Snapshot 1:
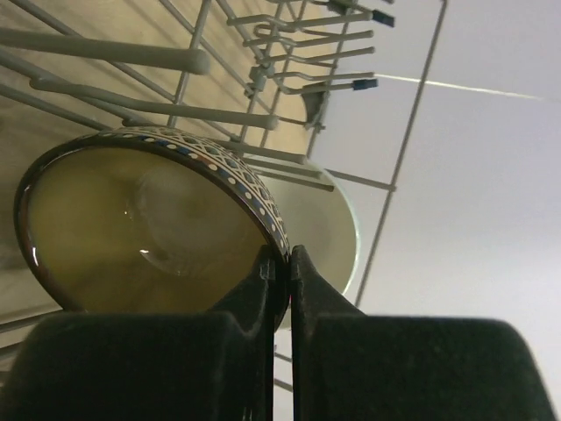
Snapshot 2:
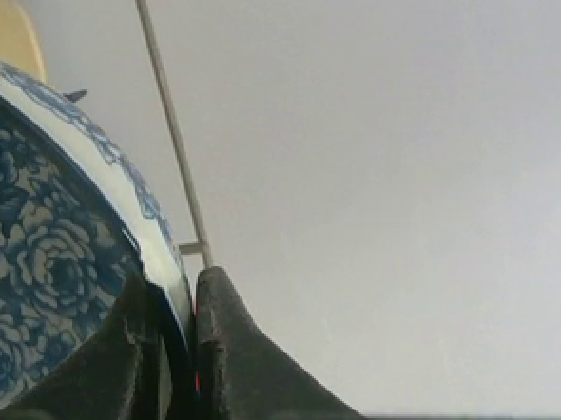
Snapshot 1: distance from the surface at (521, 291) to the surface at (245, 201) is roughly 24.1 inches
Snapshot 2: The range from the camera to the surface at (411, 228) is 19.4 inches.
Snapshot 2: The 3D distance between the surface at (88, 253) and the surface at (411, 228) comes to 14.4 inches.
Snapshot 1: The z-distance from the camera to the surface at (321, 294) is 3.5 inches.
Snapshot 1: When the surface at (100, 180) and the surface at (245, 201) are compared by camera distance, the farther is the surface at (100, 180).
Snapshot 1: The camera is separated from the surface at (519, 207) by 22.4 inches.
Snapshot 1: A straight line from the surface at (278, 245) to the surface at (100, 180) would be 3.4 inches long.
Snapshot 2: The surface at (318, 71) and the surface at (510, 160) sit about 5.1 inches from each other.
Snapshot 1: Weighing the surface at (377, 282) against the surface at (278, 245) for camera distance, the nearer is the surface at (278, 245).
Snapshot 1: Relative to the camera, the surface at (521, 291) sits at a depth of 22.1 inches.
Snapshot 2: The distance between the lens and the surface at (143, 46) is 20.7 inches.
